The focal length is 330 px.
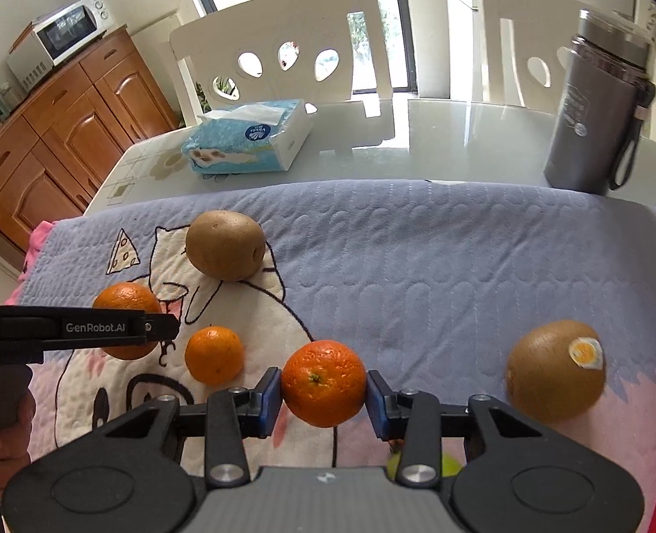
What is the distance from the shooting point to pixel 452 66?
3.897 feet

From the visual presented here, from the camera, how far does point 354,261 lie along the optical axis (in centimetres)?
24.1

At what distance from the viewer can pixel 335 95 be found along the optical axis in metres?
0.480

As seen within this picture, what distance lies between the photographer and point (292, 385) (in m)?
0.119

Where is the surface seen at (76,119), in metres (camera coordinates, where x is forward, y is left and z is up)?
(0.963, 1.030, 0.643)

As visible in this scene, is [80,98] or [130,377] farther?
[80,98]

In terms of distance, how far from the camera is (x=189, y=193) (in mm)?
380

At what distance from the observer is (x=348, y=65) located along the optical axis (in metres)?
0.449

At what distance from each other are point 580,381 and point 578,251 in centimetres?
12.3

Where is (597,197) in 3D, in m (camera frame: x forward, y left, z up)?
(0.218, -0.242, 0.070)

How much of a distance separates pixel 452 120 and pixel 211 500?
0.425 meters

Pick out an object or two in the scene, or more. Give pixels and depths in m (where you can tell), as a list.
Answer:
- microwave (60, 35)
- glass table (434, 136)
- tissue pack (249, 138): 0.330 m
- wooden cabinet (60, 132)
- grey flask (596, 105)
- stickered kiwi (555, 369): 0.134 m

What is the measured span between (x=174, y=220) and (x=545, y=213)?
337mm

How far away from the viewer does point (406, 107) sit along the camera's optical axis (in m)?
0.391

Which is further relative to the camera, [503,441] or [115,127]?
[115,127]

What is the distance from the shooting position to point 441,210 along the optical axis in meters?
0.242

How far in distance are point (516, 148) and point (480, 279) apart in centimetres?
20.9

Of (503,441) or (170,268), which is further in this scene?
(170,268)
